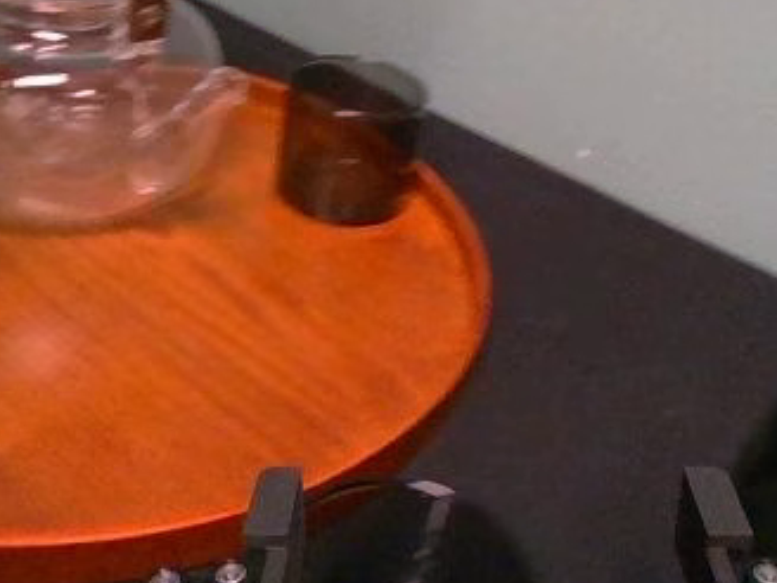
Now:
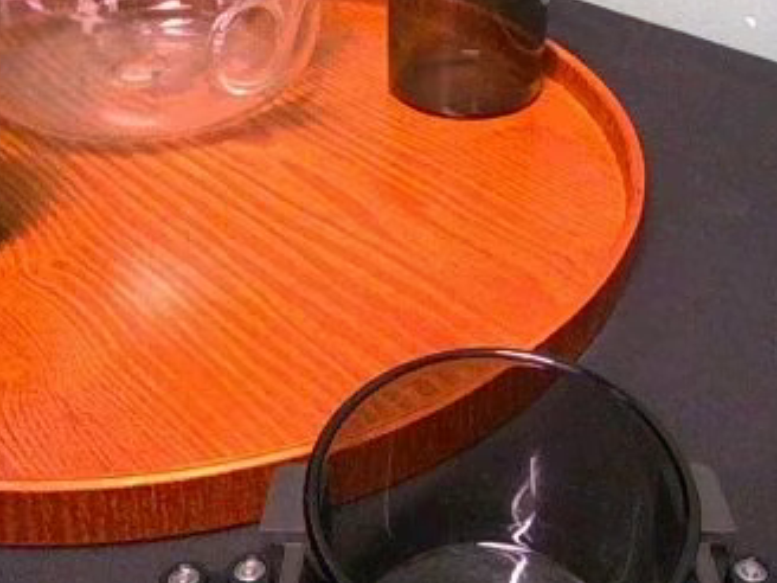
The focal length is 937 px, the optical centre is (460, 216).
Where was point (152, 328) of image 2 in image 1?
[69, 402]
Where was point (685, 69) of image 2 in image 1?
[526, 192]
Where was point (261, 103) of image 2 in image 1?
[164, 196]
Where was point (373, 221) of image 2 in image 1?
[260, 316]
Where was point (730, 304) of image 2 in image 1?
[547, 407]
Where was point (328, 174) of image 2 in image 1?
[220, 268]
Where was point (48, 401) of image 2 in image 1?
out of view
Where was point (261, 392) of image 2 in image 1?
[166, 464]
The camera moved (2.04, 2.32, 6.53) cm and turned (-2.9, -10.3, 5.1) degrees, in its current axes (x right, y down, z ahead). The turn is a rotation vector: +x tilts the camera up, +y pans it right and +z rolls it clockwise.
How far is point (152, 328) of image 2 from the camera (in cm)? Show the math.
Match in image 1: (69, 402)
Lens distortion: small
With the camera's turn undone = (69, 402) rotated by (2.9, 10.3, -5.1) degrees = (272, 369)
Parallax in x = 272 - 152 = 120 px
Pixels from centre = 272 - 460 = -188 px
Depth = (focal length · move right - pixels from centre · move ahead) / parallax = (937 · 2.04 - (-188) · 6.53) / 120 = (1911.48 - (-1227.64)) / 120 = 3139.12 / 120 = 26.2 cm
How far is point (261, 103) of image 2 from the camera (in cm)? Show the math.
Match in image 1: (164, 196)
Lens distortion: small
With the camera's turn undone = (164, 196) rotated by (2.9, 10.3, -5.1) degrees = (338, 168)
Parallax in x = 338 - 261 = 77 px
Pixels from centre = 338 - 460 = -122 px
Depth = (focal length · move right - pixels from centre · move ahead) / parallax = (937 · 2.04 - (-122) · 6.53) / 77 = (1911.48 - (-796.66)) / 77 = 2708.14 / 77 = 35.2 cm
